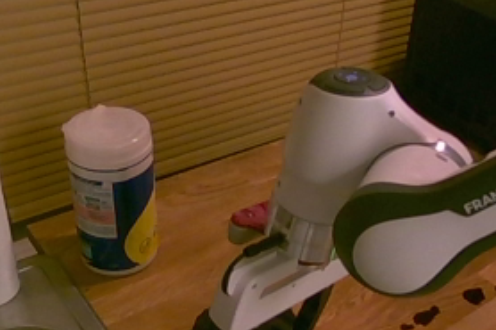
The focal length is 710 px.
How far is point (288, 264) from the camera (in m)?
0.676
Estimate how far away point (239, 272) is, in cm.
64.7
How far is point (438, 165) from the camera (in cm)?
59.0
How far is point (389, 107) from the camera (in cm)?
60.8
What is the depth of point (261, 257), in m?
0.662
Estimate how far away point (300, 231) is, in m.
0.658
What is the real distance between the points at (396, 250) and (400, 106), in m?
0.143
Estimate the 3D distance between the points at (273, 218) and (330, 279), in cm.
12.3
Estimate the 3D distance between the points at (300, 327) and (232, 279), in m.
0.200
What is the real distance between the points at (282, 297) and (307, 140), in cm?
17.5
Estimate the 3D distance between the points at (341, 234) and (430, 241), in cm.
7.4
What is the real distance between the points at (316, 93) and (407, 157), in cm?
9.5
